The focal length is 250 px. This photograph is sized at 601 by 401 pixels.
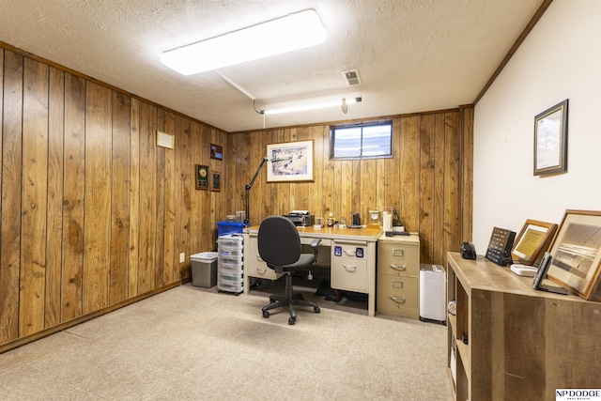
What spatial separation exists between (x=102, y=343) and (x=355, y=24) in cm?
311

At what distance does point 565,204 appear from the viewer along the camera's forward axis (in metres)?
1.24

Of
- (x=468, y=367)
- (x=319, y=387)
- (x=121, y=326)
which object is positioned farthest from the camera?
(x=121, y=326)

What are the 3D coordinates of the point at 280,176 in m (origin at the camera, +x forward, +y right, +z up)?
(3.99, -0.33, 0.39)

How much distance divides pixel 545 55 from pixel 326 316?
2583mm

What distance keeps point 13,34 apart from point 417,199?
160 inches

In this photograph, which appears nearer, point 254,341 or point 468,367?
point 468,367

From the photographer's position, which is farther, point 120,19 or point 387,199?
point 387,199

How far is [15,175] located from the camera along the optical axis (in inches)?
75.6

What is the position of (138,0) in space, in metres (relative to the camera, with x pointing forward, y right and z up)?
(1.45, -0.95, 1.17)

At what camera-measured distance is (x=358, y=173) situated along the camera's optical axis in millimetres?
3574

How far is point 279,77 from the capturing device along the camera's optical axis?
239 centimetres

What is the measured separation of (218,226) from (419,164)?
3.10m

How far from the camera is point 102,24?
165 cm

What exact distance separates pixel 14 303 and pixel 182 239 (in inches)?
66.0

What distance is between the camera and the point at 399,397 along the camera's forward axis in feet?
4.91

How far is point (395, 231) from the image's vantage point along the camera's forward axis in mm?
3115

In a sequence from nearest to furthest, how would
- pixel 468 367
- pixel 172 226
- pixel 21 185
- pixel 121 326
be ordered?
pixel 468 367, pixel 21 185, pixel 121 326, pixel 172 226

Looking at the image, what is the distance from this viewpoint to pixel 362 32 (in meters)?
1.73

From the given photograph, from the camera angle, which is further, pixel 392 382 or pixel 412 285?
pixel 412 285

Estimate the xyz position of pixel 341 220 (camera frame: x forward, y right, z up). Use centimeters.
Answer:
(360, 59, -29)

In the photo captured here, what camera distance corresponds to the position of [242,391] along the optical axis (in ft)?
5.05

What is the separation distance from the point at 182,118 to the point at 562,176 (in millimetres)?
3870
